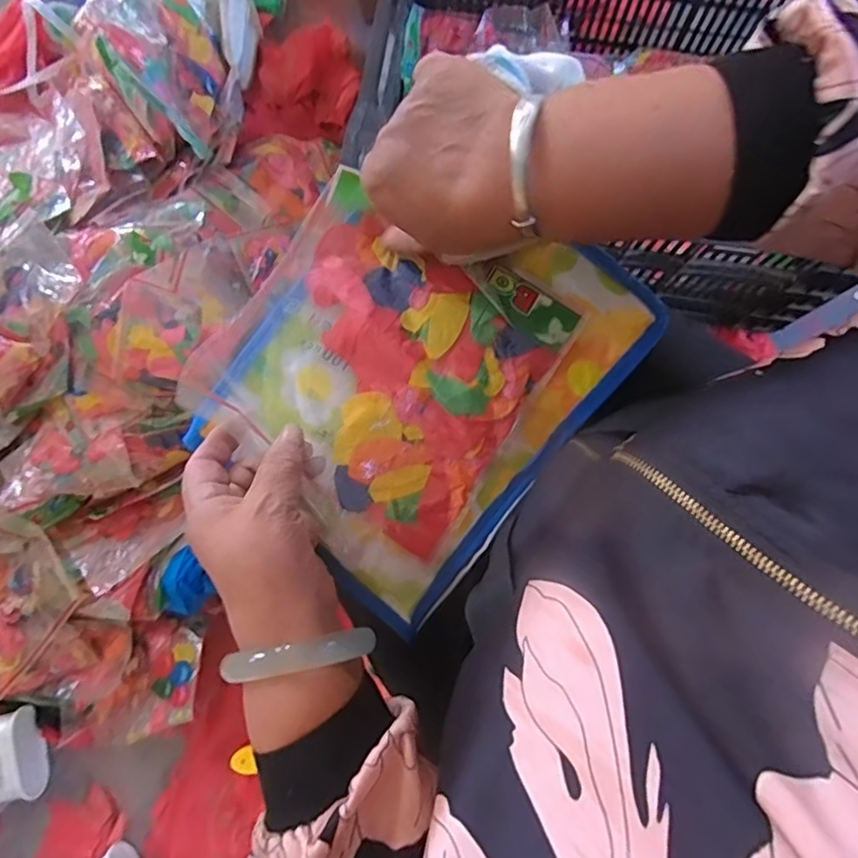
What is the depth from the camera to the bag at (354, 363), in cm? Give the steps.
Opposite edges: (355, 172), (184, 444)
Real size across the view ≈ 19.6 cm
Apparent size = √((355 - 184)² + (444 - 172)²) = 321 px
Focal length ≈ 580 px
Depth = focal length × real size / apparent size = 580 × 19.6 / 321 = 35.4 cm
